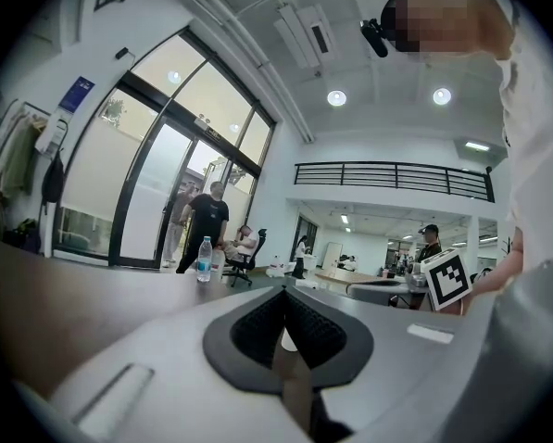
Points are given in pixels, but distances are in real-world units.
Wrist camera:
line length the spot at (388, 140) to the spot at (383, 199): 2.03 m
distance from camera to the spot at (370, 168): 3.28 m
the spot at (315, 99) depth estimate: 3.44 m
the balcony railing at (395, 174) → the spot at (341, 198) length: 1.66 m
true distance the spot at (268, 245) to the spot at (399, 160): 4.41 m
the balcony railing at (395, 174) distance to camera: 2.87 m
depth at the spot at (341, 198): 3.51 m
